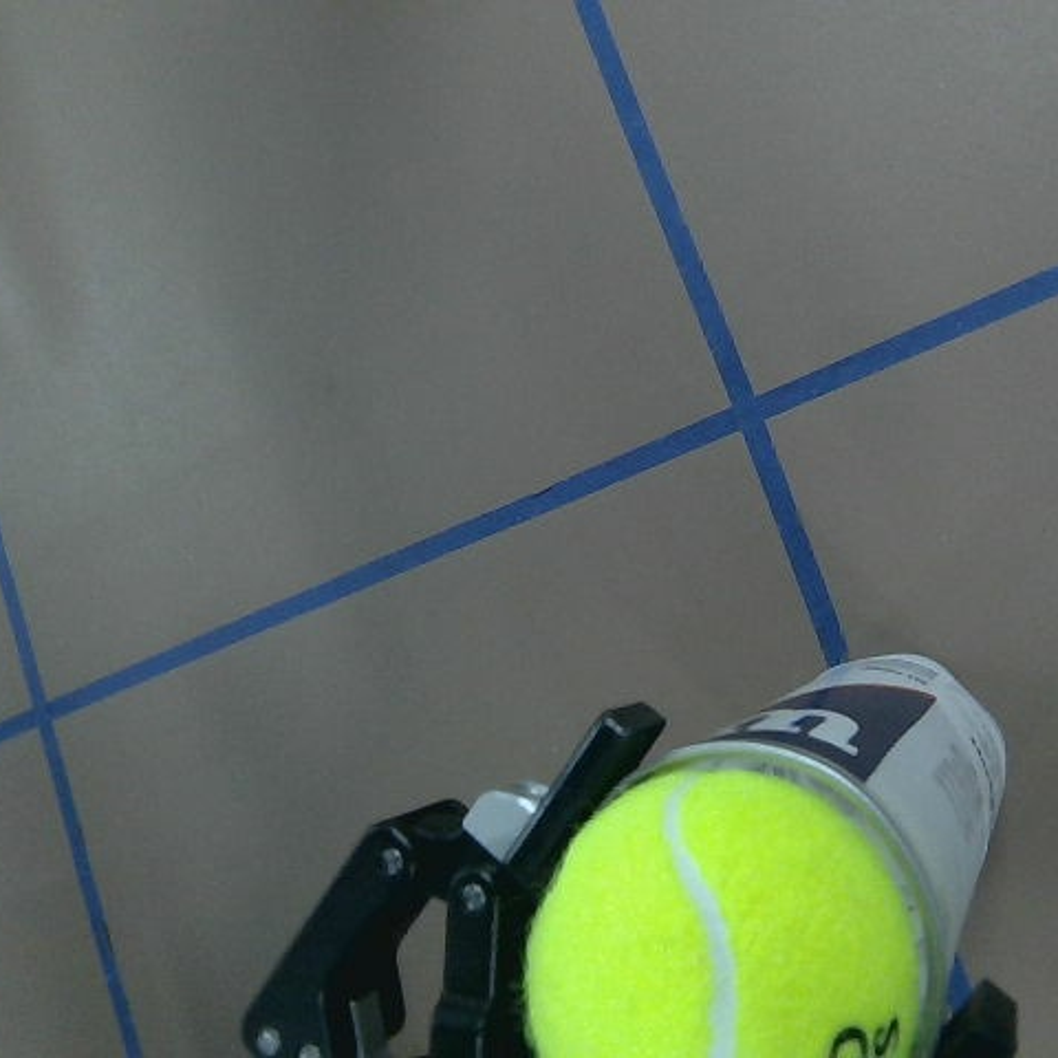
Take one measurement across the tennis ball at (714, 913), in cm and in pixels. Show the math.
Actual size ≈ 5.4 cm
Edges: (538, 913), (911, 913)
Apparent size = 911 - 538 = 373 px
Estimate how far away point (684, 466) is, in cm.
41.1
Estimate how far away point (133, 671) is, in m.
0.505
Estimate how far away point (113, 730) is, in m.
0.509
